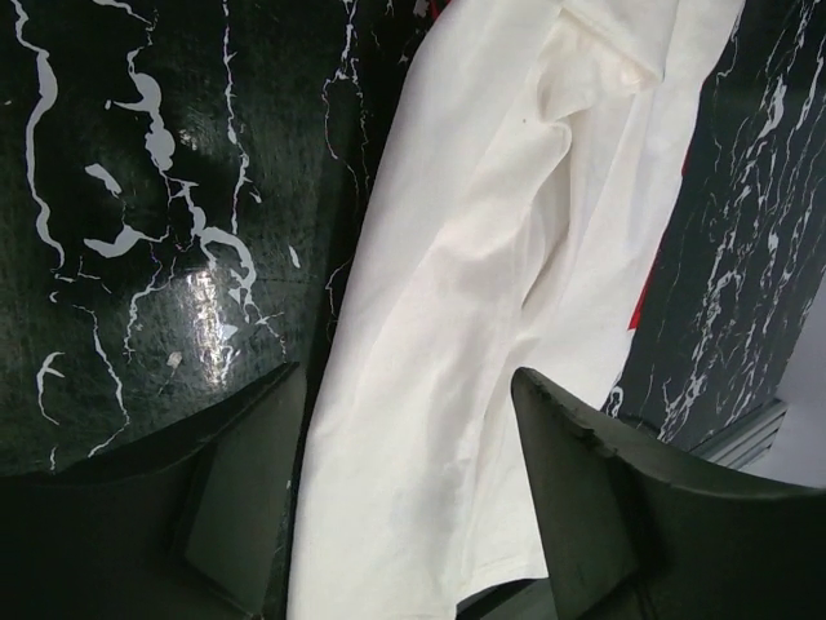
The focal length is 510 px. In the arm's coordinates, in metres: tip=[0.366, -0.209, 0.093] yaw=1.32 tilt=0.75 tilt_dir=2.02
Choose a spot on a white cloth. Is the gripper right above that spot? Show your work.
White cloth: at (525, 190)
Where the gripper would land: (300, 297)
Offset right in the picture ≈ 0.109 m
Offset up in the picture ≈ 0.037 m
Picture right, in the arm's axes = (cos(yaw), sin(yaw)) = (cos(1.32), sin(1.32)) = (0.248, 0.969)
Picture up, in the arm's axes = (-sin(yaw), cos(yaw)) = (-0.969, 0.248)
Move = offset right × picture right + offset up × picture up = 0.109 × (0.248, 0.969) + 0.037 × (-0.969, 0.248) = (-0.009, 0.115) m
Target = tip + move = (0.366, -0.209) + (-0.009, 0.115) = (0.357, -0.094) m
Length of the move = √((-0.009)² + 0.115²) = 0.115 m
Lined up (within 0.02 m)? 0.115 ≥ 0.02, so no
